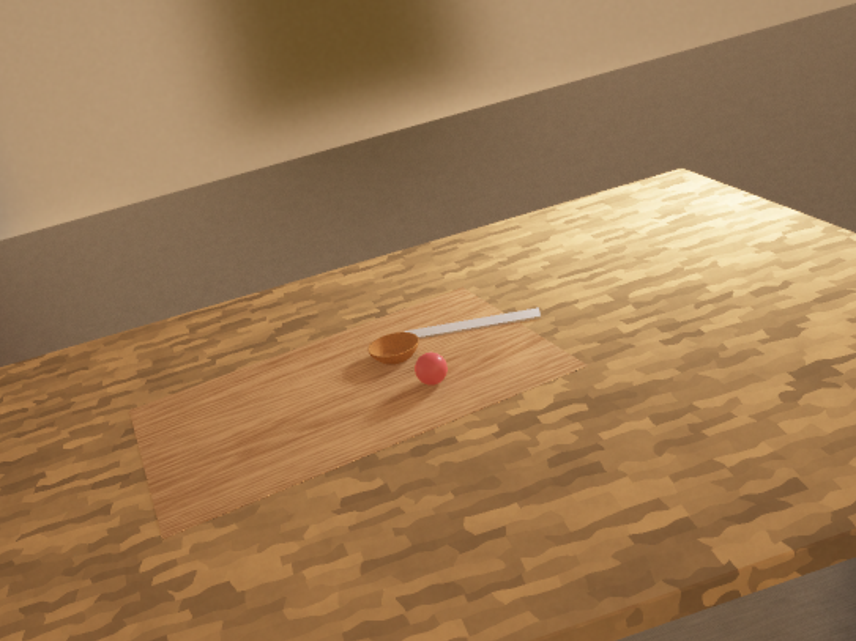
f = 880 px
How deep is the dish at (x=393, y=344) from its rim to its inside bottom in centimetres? Roughly 1.7 cm
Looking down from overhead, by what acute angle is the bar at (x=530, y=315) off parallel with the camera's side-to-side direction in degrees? Roughly 1 degree
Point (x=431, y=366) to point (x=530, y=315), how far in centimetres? Roughly 20.1 cm
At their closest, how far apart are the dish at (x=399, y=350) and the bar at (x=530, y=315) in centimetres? Roughly 1.4 cm
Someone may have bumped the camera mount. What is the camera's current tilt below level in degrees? Roughly 24 degrees
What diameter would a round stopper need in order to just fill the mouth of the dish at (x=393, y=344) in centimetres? Roughly 6.5 cm
